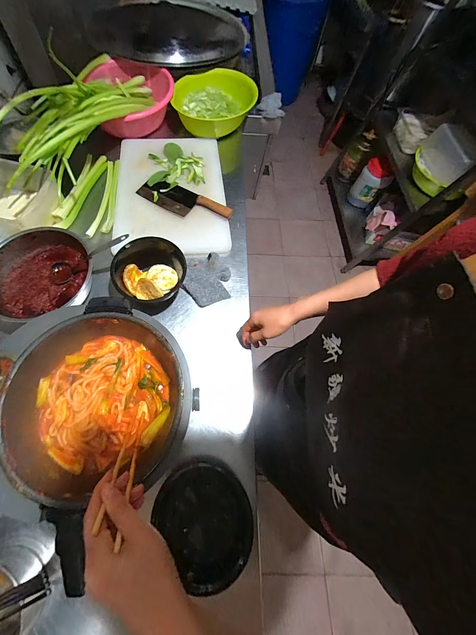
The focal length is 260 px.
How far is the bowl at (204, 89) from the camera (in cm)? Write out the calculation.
Opposite edges: (170, 102), (257, 102)
Real size ≈ 30.4 cm
Apparent size = 257 - 170 = 87 px
Distance from the camera = focal length * real size / apparent size = 260 * 30.4 / 87 = 90.9 cm
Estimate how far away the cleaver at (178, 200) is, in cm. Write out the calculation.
Opposite edges: (143, 184), (228, 219)
Real size ≈ 26.8 cm
Apparent size = sqrt((228 - 143)^2 + (219 - 184)^2) = 92 px
Distance from the camera = focal length * real size / apparent size = 260 * 26.8 / 92 = 75.7 cm
